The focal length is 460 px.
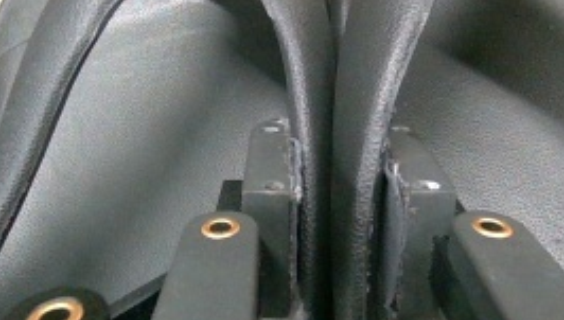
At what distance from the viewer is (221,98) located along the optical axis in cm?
16.1

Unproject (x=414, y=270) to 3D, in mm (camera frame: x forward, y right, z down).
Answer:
(85, 24, 20)

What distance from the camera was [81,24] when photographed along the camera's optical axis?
4.41 inches

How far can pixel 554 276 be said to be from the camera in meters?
0.061

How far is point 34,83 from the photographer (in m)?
0.111

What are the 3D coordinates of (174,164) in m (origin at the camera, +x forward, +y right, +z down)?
(0.162, -0.037, 0.001)

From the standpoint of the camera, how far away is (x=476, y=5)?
0.528 feet

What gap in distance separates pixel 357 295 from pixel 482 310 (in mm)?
31

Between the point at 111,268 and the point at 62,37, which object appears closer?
the point at 62,37

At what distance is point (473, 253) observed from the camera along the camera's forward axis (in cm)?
6.9

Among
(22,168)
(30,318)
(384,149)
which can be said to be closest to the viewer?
(30,318)

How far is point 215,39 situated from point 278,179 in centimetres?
9.9

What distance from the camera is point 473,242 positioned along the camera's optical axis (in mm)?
71

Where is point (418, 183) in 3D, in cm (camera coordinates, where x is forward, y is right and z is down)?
(8.3, 2.5, 0.4)

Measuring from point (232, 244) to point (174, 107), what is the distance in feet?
0.339

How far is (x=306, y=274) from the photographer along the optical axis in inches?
3.60

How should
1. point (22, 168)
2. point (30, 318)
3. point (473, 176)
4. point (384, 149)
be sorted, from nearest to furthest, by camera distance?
point (30, 318) → point (384, 149) → point (22, 168) → point (473, 176)

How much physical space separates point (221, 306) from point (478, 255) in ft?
0.124

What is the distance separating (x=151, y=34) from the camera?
0.557ft

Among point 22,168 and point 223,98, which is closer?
point 22,168

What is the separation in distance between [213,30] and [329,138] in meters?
0.081
